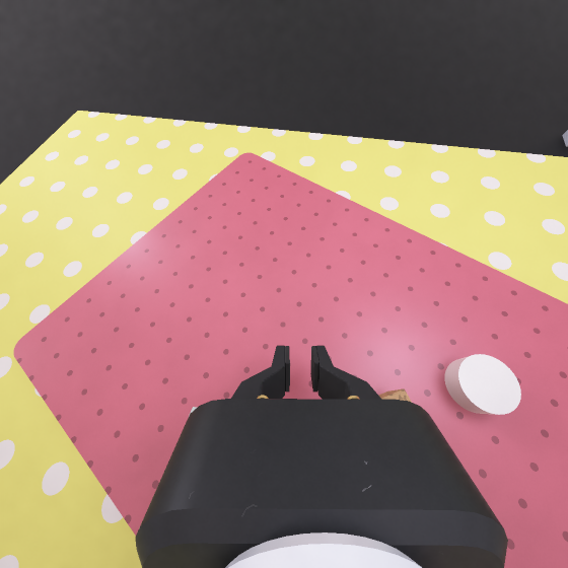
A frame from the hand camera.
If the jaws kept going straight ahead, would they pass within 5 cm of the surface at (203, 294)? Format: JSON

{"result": false}

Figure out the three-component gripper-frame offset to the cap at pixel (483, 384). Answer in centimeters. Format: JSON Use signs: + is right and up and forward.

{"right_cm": 10.9, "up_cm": -1.5, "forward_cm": -0.3}

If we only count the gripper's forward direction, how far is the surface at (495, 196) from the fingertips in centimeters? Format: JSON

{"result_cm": 12.6}

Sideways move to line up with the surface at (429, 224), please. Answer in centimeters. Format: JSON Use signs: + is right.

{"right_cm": 12.1}

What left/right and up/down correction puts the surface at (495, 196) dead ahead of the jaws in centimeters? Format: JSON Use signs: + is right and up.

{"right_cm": 18.8, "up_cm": 9.0}

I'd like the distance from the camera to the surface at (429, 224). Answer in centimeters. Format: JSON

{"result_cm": 22.0}

